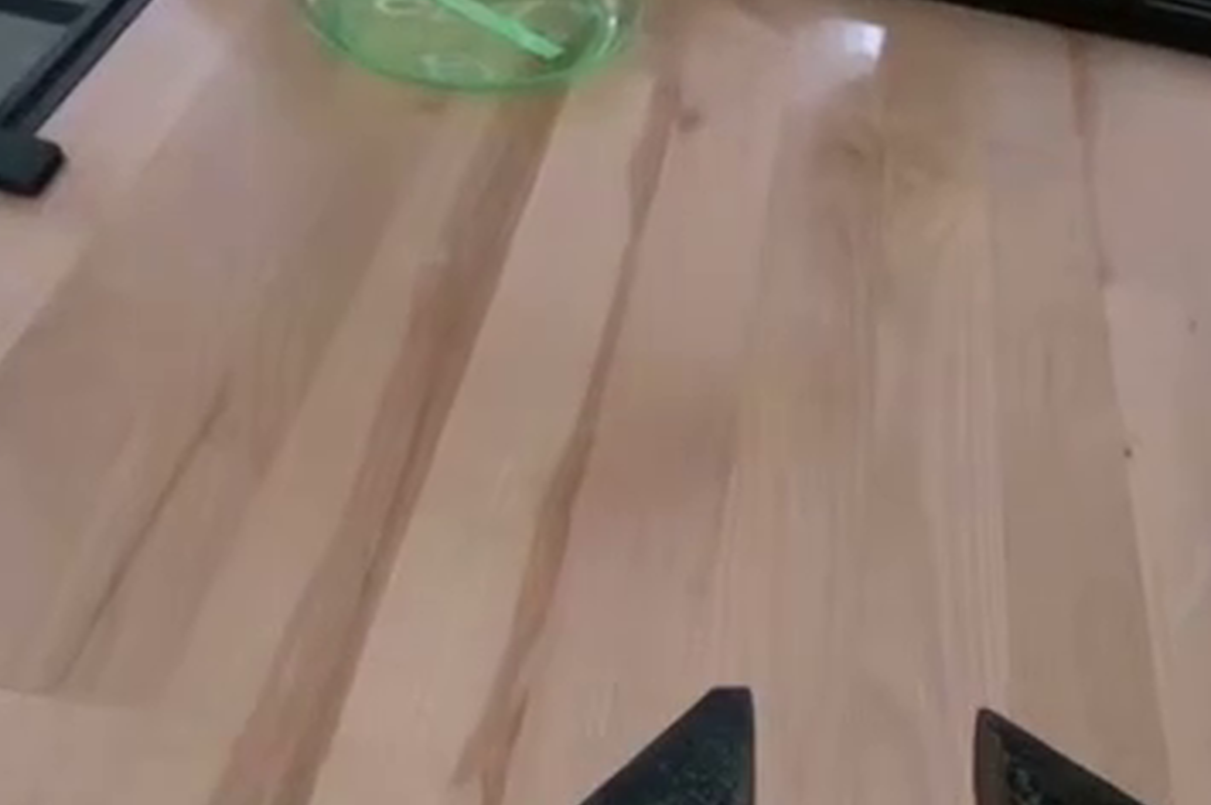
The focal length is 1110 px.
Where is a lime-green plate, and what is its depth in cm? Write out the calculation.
Pixel: (469, 5)
Endpoints: (301, 5), (632, 5)
Size in pixels = 632 - 301 = 331 px
Real size ≈ 14.8 cm
Distance from the camera = focal length · real size / size in pixels = 1110 · 14.8 / 331 = 49.6 cm
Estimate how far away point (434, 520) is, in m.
0.335
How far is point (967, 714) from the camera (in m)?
0.324
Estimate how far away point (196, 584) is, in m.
0.310
